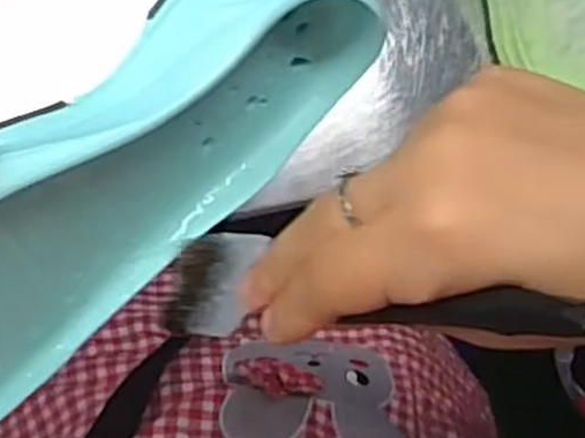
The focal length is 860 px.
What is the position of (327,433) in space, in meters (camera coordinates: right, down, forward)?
(0.018, 0.109, 0.429)

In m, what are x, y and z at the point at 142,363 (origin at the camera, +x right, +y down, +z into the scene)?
(-0.083, 0.080, 0.467)

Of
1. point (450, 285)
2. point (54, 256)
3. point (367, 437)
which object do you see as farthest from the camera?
point (367, 437)

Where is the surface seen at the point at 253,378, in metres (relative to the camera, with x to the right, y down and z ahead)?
(-0.020, 0.081, 0.429)

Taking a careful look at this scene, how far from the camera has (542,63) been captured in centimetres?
52.7

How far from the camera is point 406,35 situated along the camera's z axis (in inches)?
21.23

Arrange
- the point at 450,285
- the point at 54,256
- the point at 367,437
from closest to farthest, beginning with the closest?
1. the point at 450,285
2. the point at 54,256
3. the point at 367,437

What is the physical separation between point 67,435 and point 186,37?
0.256 meters

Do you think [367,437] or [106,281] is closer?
[106,281]

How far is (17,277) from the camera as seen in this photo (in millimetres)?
265

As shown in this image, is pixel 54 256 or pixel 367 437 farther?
pixel 367 437

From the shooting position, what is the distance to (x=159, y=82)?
0.256 m

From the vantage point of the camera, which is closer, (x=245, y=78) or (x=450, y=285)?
(x=450, y=285)

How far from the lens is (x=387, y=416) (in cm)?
45.9

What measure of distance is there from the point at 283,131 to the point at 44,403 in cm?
24.1

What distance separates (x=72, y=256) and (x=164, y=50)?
7.4cm

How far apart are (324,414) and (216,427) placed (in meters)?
0.057

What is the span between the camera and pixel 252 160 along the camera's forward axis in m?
0.314

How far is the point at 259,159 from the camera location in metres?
0.314

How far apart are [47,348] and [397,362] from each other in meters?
0.268

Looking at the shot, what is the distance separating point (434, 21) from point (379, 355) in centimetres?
20.6

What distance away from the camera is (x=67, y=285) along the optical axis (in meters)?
0.286

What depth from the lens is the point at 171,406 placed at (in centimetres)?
42.8
